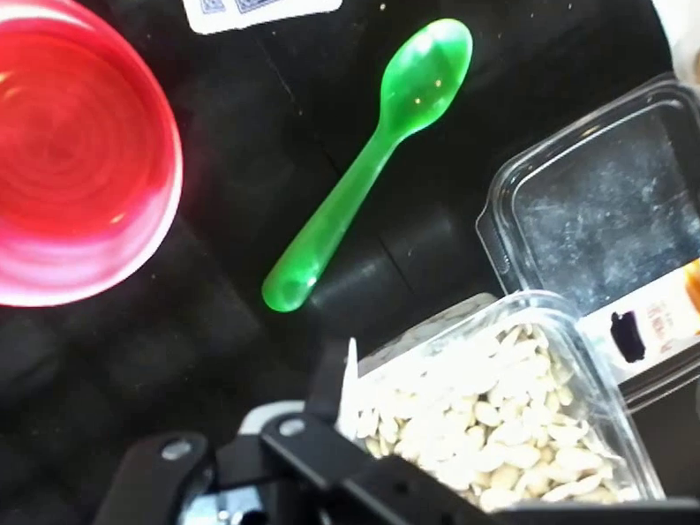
Measure how far the spot at pixel (43, 369) and the green spoon at (370, 161) are from each other.

19.1 cm.

Distance, the spot at pixel (360, 344) to the spot at pixel (232, 84)?

14.5 cm.

What's the range from the camera to the spot at pixel (574, 187)?

32.7 cm.

